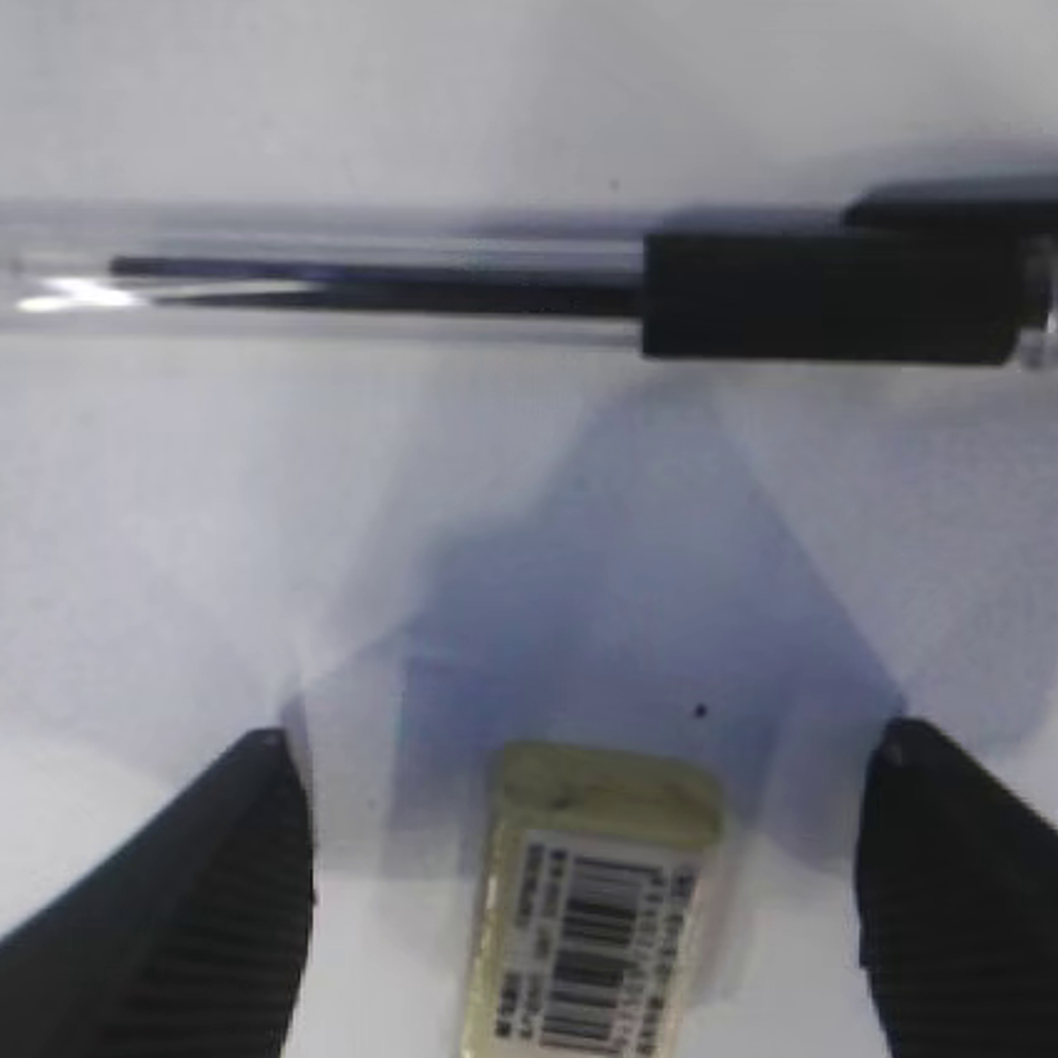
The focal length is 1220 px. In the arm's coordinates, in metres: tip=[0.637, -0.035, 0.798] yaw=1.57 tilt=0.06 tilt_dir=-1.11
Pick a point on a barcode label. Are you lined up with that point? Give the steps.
Barcode label: pixel (592, 920)
Spot straight below the gripper: (577, 758)
Gap right in the image ≈ 0.002 m
Gap up in the image ≈ -0.009 m
Image right, in the arm's axes = (cos(yaw), sin(yaw)) = (cos(1.57), sin(1.57)) = (0.001, 1.000)
Image up, in the arm's axes = (-sin(yaw), cos(yaw)) = (-1.000, 0.001)
Move = gap right * image right + gap up * image up = 0.002 * (0.001, 1.000) + (-0.009) * (-1.000, 0.001) = (0.009, 0.002) m
Goal = tip + move = (0.637, -0.035) + (0.009, 0.002) = (0.646, -0.033) m
Length of the move = sqrt(0.009^2 + 0.002^2) = 0.009 m
Lined up (within 0.02 m)? 0.009 < 0.02, so yes
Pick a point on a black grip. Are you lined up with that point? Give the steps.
Black grip: pixel (833, 296)
Spot straight below the gripper: (577, 758)
Gap right in the image ≈ 0.020 m
Gap up in the image ≈ 0.048 m
Image right, in the arm's axes = (cos(yaw), sin(yaw)) = (cos(1.57), sin(1.57)) = (0.001, 1.000)
Image up, in the arm's axes = (-sin(yaw), cos(yaw)) = (-1.000, 0.001)
Move = gap right * image right + gap up * image up = 0.020 * (0.001, 1.000) + 0.048 * (-1.000, 0.001) = (-0.048, 0.020) m
Goal = tip + move = (0.637, -0.035) + (-0.048, 0.020) = (0.589, -0.015) m
Length of the move = sqrt((-0.048)^2 + 0.020^2) = 0.052 m
Lined up (within 0.02 m)? 0.052 >= 0.02, so no
